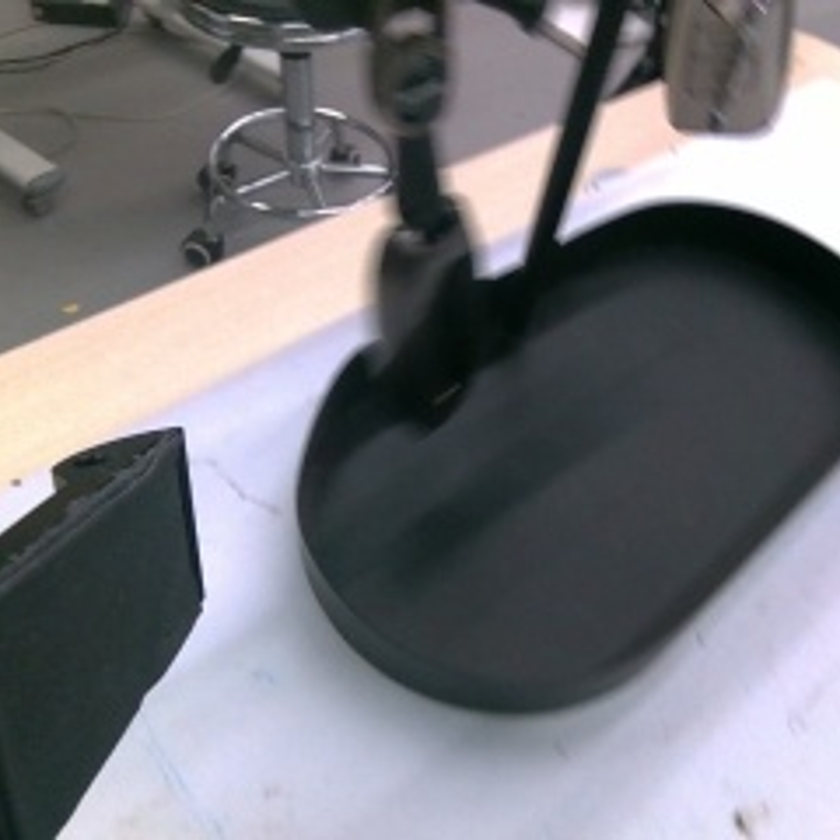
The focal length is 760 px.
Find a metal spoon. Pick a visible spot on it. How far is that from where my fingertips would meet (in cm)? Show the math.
Where the fingertips would meet: pixel (548, 470), depth ≈ 11.4 cm
Metal spoon: pixel (733, 54), depth ≈ 24.0 cm
Forward = object depth - fingertip depth = 24.0 - 11.4 = 12.6 cm
Right of the fingertips ≈ 7.0 cm
Down from the fingertips ≈ -12.4 cm
Total distance = √(forward² + right² + down²) = √(12.6² + 7.0² + (-12.4)²) = 19.0 cm
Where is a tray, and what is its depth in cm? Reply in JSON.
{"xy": [719, 456], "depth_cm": 32.0}
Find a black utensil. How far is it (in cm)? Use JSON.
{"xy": [428, 299], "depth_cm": 23.9}
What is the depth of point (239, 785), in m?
0.22
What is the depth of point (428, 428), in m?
0.28
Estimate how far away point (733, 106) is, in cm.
25.2
